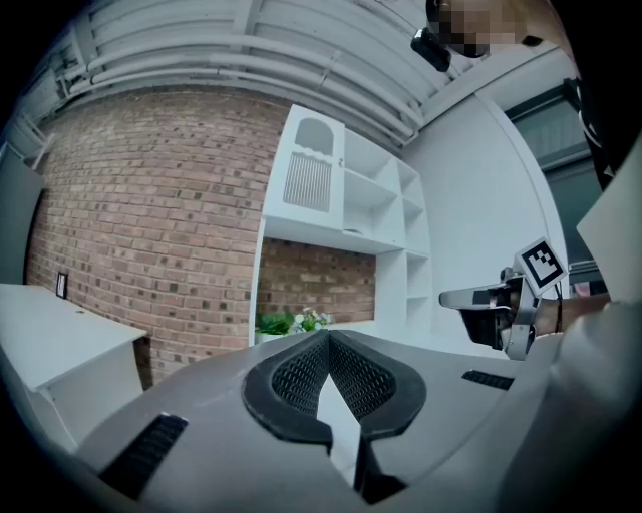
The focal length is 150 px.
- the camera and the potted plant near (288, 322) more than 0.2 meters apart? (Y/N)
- Y
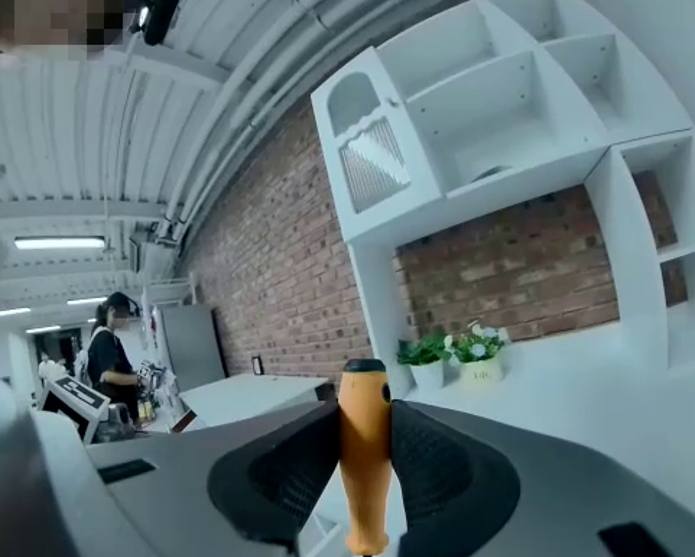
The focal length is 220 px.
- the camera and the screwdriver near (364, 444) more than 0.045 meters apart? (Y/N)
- Y
